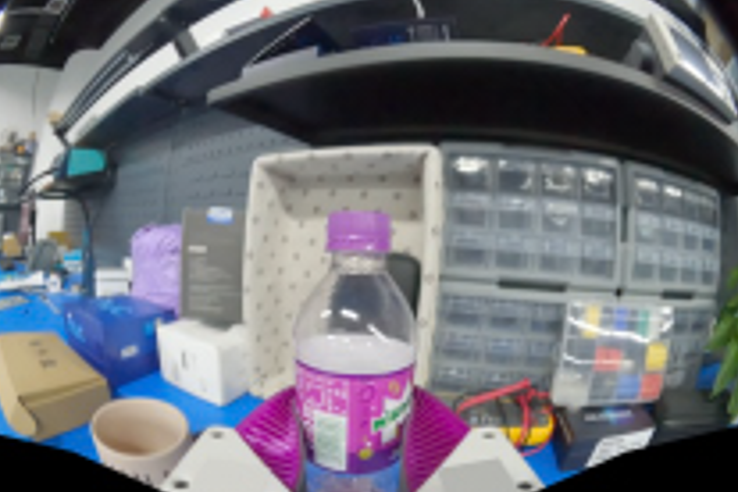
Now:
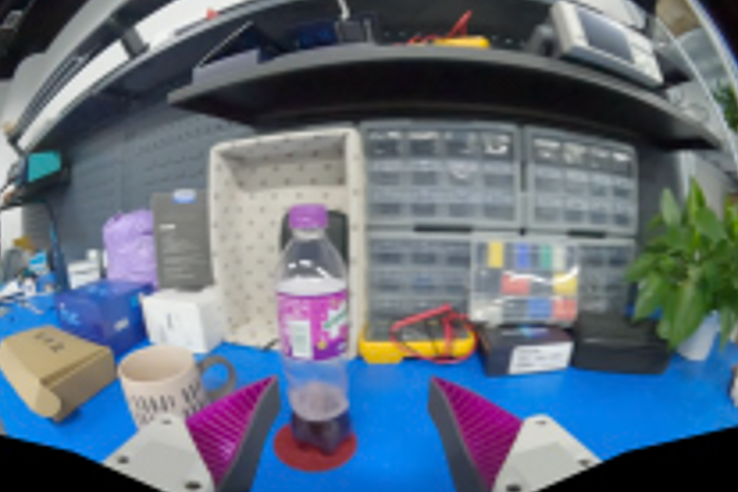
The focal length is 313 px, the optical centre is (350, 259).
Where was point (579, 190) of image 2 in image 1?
[674, 243]
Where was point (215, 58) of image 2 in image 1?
[269, 56]
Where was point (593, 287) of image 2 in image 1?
[675, 356]
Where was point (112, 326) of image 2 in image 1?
[118, 351]
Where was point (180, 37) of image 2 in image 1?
[232, 37]
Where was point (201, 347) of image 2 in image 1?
[217, 397]
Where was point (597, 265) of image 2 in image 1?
[681, 331]
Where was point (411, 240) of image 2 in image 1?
[493, 298]
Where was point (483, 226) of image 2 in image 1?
[577, 284]
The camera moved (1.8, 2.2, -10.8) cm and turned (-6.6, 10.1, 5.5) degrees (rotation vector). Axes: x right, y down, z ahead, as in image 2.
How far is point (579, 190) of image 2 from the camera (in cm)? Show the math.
Same point in image 1: (674, 243)
Lens distortion: too large to triangulate
Depth by eye ≈ 43.0 cm
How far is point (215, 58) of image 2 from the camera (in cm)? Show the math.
Same point in image 1: (269, 56)
Lens distortion: too large to triangulate
Depth by eye ≈ 45.9 cm
